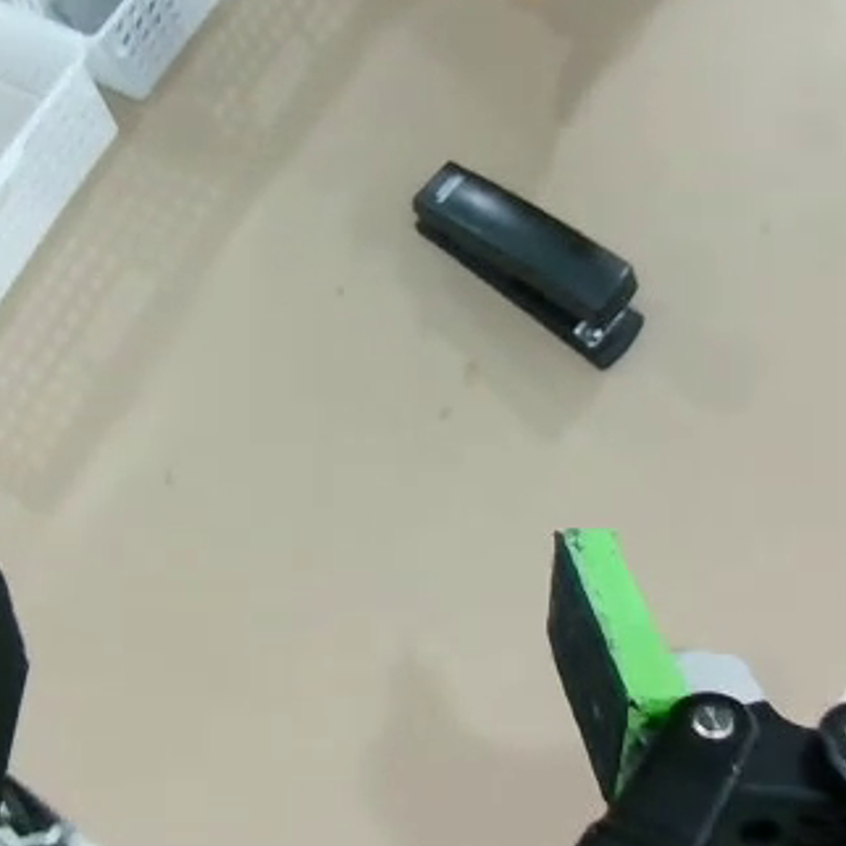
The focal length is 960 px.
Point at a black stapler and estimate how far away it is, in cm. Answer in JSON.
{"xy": [526, 258], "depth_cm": 40.4}
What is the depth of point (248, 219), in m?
0.492
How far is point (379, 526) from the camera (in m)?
0.427
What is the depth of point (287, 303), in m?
0.472
